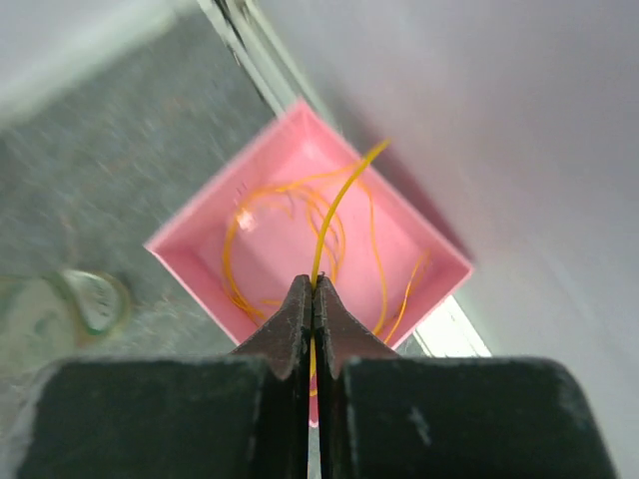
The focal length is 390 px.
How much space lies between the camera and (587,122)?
0.110m

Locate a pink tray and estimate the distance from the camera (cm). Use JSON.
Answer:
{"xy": [190, 249], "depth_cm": 32.4}

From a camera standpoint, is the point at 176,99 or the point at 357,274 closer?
the point at 357,274

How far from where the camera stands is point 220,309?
0.926 ft

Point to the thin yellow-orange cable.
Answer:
(334, 205)

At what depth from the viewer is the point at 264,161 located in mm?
298

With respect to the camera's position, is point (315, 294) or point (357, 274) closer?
point (315, 294)

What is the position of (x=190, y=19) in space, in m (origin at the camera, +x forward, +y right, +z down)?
(0.364, -0.120, -0.208)

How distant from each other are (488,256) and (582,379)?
3.23 inches

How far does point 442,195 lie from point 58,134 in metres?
0.344

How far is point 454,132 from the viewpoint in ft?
0.594

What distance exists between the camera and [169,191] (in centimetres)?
34.8

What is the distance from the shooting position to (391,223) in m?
0.333

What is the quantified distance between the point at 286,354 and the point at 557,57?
0.348ft

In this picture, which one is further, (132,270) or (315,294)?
(132,270)

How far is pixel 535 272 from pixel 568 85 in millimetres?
109

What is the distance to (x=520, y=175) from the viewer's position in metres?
0.154

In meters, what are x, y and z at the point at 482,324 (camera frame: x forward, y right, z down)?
(0.315, 0.134, 0.069)

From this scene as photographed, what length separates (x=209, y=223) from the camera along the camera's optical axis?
313mm
